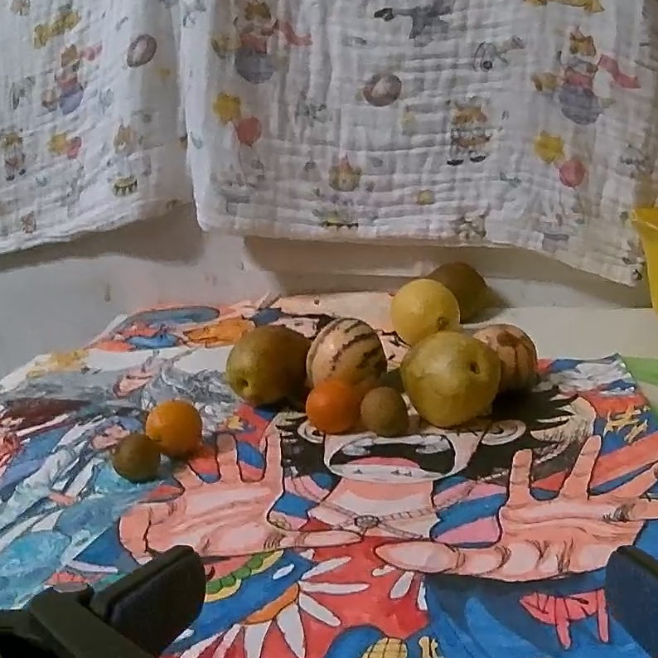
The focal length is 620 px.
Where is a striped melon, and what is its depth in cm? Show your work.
Position in the image: (345, 349)
Edge pixels: (309, 350), (386, 357)
Apparent size = √((386 − 309)² + (357 − 350)²) = 77 px
True size ≈ 4.9 cm
Depth = focal length × true size ÷ apparent size = 620 × 4.9 ÷ 77 = 39.5 cm
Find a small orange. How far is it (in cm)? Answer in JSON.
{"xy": [174, 427], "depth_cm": 33.4}
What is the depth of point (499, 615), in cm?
20.5
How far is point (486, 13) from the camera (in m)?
0.477
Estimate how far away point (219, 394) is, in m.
0.427
